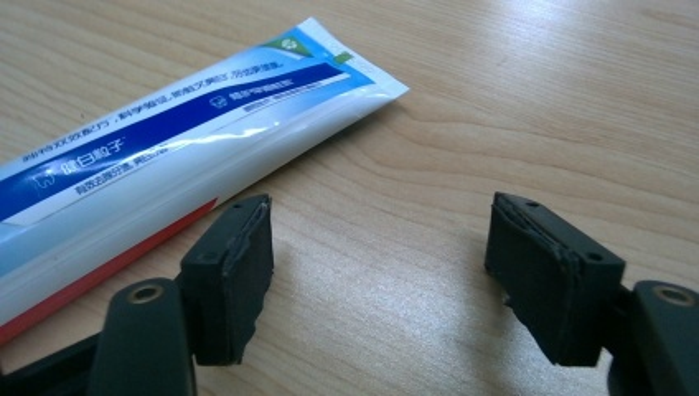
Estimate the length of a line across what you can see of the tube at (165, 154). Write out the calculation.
True size: about 3.8 cm
Edges: (133, 102), (203, 214)
Size in pixels = sqrt((203 - 133)^2 + (214 - 102)^2) = 132 px
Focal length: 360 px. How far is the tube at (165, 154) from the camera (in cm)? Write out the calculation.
Depth = focal length * true size / size in pixels = 360 * 3.8 / 132 = 10.4 cm
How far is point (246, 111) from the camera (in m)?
0.110
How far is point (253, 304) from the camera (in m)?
0.076
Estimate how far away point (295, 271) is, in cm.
10.8
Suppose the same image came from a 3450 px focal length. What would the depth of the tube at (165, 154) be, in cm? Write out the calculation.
Depth = focal length * true size / size in pixels = 3450 * 3.8 / 132 = 99.3 cm
